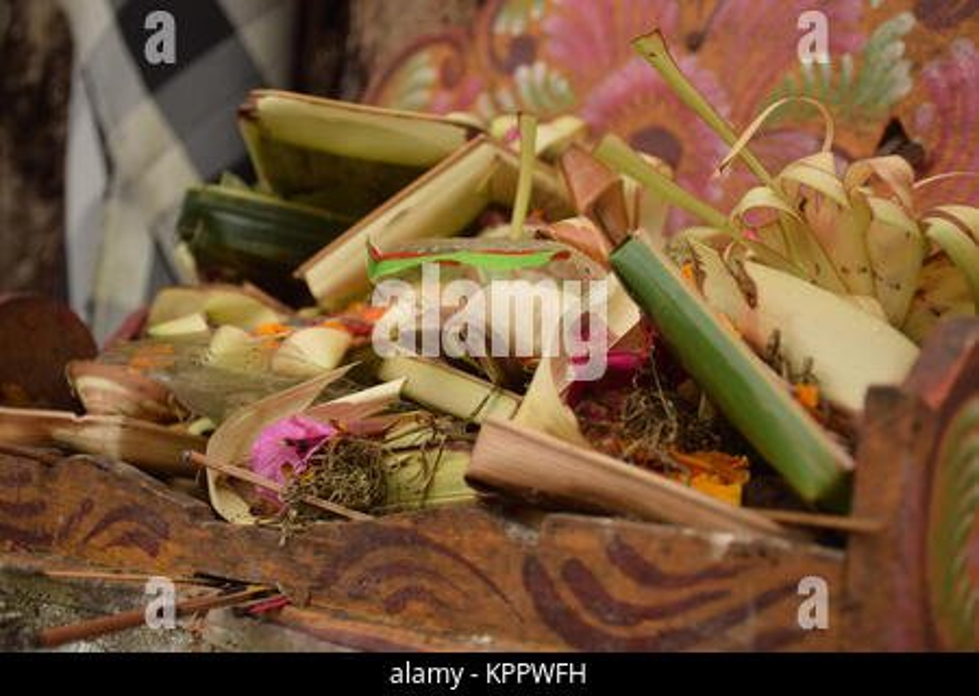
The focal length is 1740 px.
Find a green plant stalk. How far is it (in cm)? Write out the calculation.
Position in the image: (736, 379)
Edges: (621, 246), (845, 507)
Span in the image = sqrt((845 - 621)^2 + (507 - 246)^2) = 344 px
Real span ≈ 13.1 cm
Depth = focal length * real span / span in the image = 1740 * 13.1 / 344 = 66.3 cm
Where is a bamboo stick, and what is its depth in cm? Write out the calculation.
Position in the image: (135, 618)
Edges: (38, 640), (266, 590)
Span in the image = sqrt((266 - 38)^2 + (640 - 590)^2) = 233 px
Real span ≈ 9.4 cm
Depth = focal length * real span / span in the image = 1740 * 9.4 / 233 = 70.2 cm
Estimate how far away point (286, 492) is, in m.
0.753
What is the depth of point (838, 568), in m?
0.615
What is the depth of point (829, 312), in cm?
69.7
